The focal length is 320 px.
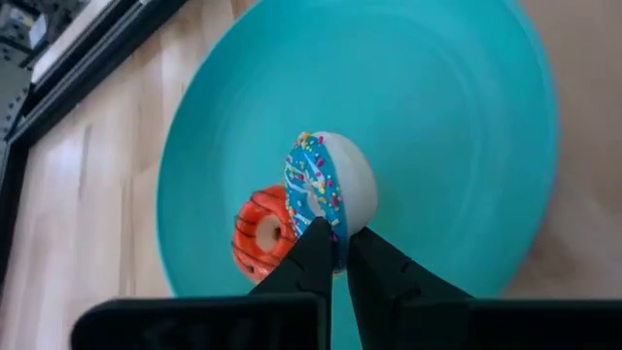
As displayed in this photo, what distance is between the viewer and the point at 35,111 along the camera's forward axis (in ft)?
1.353

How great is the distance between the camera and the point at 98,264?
0.812 ft

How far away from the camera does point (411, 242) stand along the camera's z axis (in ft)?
0.408

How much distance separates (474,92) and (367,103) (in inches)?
1.90

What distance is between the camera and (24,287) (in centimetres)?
31.2

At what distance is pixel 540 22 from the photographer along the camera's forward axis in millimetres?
124

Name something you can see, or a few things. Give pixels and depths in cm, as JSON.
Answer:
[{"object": "red donut", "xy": [260, 233], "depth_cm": 14.0}, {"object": "green plate", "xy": [457, 117], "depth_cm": 12.9}]

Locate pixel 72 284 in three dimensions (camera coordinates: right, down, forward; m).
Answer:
(-0.202, 0.087, 0.260)

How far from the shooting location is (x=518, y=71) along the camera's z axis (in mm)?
114

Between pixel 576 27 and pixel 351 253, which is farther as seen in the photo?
pixel 576 27

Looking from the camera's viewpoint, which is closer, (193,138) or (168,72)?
(193,138)

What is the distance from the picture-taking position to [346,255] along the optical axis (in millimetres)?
92

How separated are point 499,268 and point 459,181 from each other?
34 millimetres

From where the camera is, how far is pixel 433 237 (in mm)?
119

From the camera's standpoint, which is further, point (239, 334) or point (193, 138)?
point (193, 138)

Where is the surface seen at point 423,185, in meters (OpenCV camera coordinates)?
(0.044, 0.002, 0.127)

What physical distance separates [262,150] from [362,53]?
0.251ft

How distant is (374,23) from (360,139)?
0.064 metres
